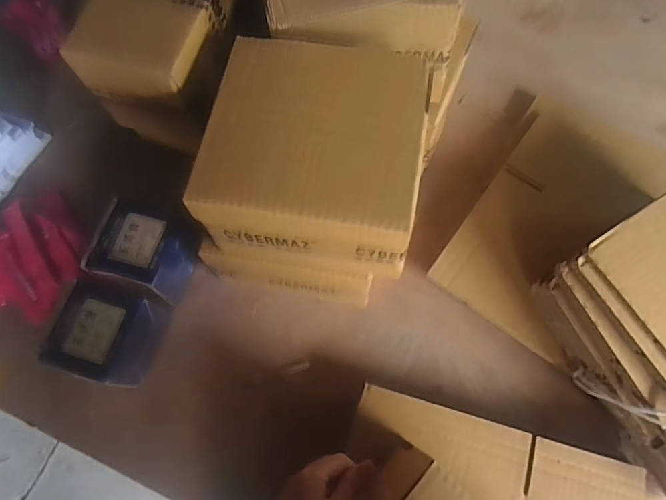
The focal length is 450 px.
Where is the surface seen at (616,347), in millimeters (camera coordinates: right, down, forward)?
(323, 112, 512)

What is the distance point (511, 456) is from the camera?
1.725 feet

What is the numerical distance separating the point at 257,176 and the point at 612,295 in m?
0.419

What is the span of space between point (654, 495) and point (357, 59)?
617 millimetres

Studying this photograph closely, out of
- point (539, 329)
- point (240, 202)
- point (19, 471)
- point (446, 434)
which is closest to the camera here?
point (240, 202)

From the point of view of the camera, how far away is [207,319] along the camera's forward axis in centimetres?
62.5

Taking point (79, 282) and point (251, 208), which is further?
point (79, 282)

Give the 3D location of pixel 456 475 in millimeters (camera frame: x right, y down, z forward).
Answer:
(143, 260, 518)

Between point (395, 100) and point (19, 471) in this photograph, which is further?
point (19, 471)

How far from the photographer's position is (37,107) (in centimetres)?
78.6

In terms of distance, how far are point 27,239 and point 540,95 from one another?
2.717 feet

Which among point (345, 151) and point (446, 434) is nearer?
point (345, 151)

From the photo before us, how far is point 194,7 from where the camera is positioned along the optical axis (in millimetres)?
491

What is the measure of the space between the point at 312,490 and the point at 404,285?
299mm

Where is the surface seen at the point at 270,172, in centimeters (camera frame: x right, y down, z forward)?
(-5.6, -6.9, 40.0)

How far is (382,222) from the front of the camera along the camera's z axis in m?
0.382

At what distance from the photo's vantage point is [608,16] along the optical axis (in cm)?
80.4

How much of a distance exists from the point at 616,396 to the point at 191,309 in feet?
1.790

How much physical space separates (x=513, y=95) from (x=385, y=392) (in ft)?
1.706

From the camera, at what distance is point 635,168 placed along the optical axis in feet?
2.135

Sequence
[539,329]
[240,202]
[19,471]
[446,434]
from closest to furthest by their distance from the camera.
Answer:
[240,202] < [446,434] < [539,329] < [19,471]

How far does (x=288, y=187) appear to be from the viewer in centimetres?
39.5

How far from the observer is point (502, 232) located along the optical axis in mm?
636
